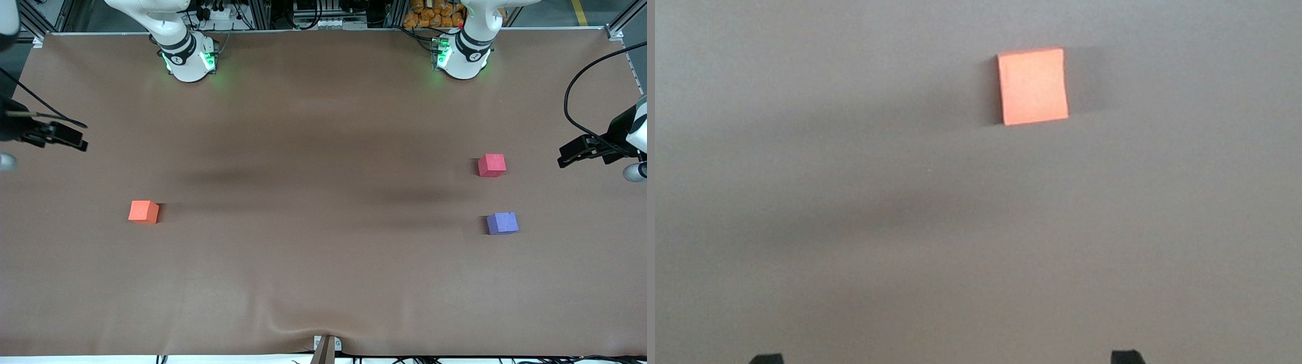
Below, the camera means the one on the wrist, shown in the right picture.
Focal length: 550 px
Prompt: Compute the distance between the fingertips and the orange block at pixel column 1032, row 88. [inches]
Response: From the fingertips, the distance to the orange block at pixel column 1032, row 88 comes to 14.8 inches.

